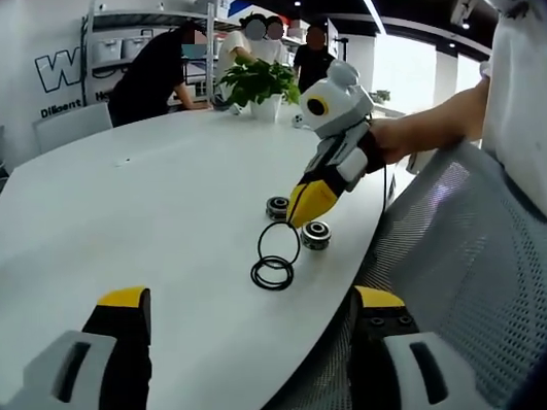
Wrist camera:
how far between point (240, 326) and point (167, 109)
[centimetres] Round it. Reply in plain English.
roughly 142 centimeters
how far between point (144, 137) and point (115, 159)
[centimetres] Round it. Reply in plain English.
roughly 22 centimeters
how far between point (381, 106) and point (310, 308)
[centimetres] Round it. Reply in plain English.
roughly 420 centimeters
Is point (240, 326) less than 40 centimeters away from where the picture was taken?
yep
If I'm looking through this camera, how far away is point (115, 159)? [centimetres] Round it. Reply in plain English.
It's about 49 centimeters away.
i need the depth for point (349, 270)
[centimetres] Round it. Reply in plain English.
It's 25 centimeters away.
Is point (381, 106) at less than 200 centimeters from the camera?
nope
